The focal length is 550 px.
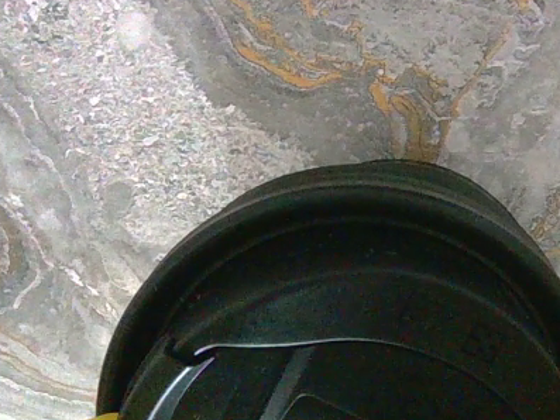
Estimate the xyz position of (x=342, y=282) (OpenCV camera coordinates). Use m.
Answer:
(0.009, 0.010, 0.075)

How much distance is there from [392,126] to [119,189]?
0.310 feet

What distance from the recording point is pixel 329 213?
86 millimetres

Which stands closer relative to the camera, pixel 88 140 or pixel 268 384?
pixel 268 384

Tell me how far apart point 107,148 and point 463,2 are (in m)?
0.122

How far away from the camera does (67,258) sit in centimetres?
20.5

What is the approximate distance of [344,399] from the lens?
0.078 m

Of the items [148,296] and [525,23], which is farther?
[525,23]

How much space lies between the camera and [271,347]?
0.077 m

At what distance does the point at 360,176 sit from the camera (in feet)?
0.297

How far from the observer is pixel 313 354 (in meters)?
0.077

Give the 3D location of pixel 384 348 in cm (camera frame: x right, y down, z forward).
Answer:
(1.5, 2.0, 7.6)

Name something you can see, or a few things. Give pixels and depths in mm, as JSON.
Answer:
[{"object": "top lid", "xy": [346, 357], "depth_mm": 77}]

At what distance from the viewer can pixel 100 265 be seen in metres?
0.201

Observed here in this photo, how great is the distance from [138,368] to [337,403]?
36mm

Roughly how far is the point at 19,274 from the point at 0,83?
0.221ft

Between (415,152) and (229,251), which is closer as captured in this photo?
(229,251)

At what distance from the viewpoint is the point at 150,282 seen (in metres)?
0.093
